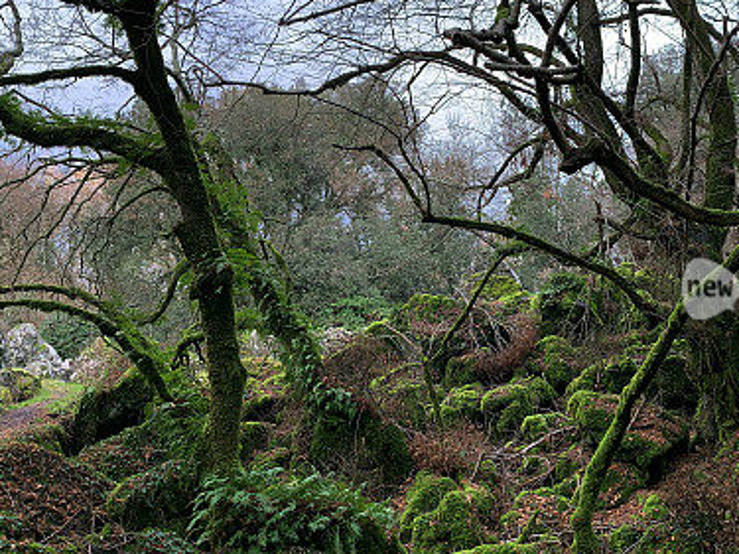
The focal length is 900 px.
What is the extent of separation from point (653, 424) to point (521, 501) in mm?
1569

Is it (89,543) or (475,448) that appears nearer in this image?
(89,543)

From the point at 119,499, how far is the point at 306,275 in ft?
38.9

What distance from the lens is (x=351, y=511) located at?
20.7 feet

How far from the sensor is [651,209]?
8.20 m

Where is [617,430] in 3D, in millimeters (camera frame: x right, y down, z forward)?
(1870, 1163, 6870)

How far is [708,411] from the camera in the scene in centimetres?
867

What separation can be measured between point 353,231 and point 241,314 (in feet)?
39.6

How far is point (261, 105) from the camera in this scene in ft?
61.6

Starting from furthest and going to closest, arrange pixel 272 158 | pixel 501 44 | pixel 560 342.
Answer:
1. pixel 272 158
2. pixel 560 342
3. pixel 501 44

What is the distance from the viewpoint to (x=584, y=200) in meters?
18.4

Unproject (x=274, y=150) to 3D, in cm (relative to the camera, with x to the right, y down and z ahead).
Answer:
(-204, -270, 1920)

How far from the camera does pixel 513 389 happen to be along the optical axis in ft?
34.5

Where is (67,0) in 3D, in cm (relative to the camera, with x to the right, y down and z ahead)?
(-204, -186, 601)

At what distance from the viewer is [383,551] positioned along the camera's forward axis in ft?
21.0

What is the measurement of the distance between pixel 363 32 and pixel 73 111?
119 inches

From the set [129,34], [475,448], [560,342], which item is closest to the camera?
[129,34]

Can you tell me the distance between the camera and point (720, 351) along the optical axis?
27.8ft

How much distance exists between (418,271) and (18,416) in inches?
362

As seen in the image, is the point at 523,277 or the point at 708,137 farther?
the point at 523,277

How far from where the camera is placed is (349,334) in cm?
1430

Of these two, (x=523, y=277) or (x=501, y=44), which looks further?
(x=523, y=277)

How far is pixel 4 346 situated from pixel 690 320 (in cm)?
1525
